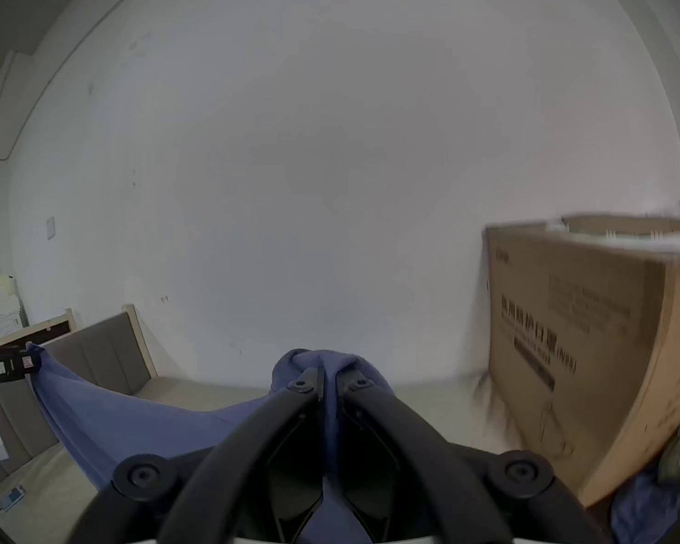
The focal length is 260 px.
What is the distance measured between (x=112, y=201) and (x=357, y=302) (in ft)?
4.197

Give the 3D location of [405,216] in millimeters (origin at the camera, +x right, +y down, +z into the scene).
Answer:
(196, -163, 748)

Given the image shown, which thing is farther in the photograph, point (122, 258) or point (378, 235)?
point (122, 258)

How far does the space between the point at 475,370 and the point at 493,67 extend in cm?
103.3

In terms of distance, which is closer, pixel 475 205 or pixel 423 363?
pixel 475 205

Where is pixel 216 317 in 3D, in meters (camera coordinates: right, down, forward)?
(-0.480, 0.183, 0.939)

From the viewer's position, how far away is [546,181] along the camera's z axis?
2.082 ft

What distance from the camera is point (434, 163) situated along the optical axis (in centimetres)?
69.8

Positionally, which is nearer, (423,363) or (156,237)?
(423,363)

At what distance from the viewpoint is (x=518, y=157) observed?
63.9 centimetres

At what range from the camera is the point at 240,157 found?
0.795 metres

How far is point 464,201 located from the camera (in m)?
0.706

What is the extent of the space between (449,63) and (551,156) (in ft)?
1.465

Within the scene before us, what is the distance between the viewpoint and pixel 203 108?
78.0 centimetres

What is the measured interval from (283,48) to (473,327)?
117.1 centimetres

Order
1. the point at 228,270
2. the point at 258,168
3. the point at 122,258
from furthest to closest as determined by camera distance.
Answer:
the point at 122,258
the point at 228,270
the point at 258,168

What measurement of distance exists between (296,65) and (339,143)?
0.339 metres

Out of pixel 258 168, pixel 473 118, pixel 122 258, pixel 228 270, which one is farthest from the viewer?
pixel 122 258

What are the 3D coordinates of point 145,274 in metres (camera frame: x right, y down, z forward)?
(-0.881, 0.026, 0.975)

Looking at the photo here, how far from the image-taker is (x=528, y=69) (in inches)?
21.61

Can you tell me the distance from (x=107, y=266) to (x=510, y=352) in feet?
5.769

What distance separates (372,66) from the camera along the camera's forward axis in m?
0.657

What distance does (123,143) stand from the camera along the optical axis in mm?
876
